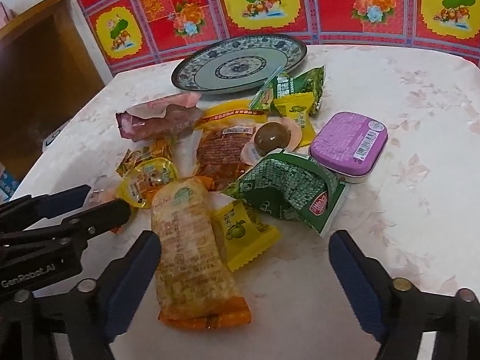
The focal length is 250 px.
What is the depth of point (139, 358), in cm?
10.5
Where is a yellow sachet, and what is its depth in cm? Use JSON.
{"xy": [241, 237], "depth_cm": 13.1}
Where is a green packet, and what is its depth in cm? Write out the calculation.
Location: (290, 186)
Opposite edges: (252, 168), (338, 209)
Apparent size = √((338 − 252)² + (209 − 168)²) = 95 px
Actual size ≈ 5.4 cm
Distance from the camera = focal length × actual size ÷ apparent size = 250 × 5.4 ÷ 95 = 14.2 cm
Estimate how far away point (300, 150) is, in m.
0.183
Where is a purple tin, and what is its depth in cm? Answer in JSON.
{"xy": [349, 146], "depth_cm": 16.1}
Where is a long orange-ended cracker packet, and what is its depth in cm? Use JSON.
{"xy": [198, 294], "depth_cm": 11.3}
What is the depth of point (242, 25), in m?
0.356
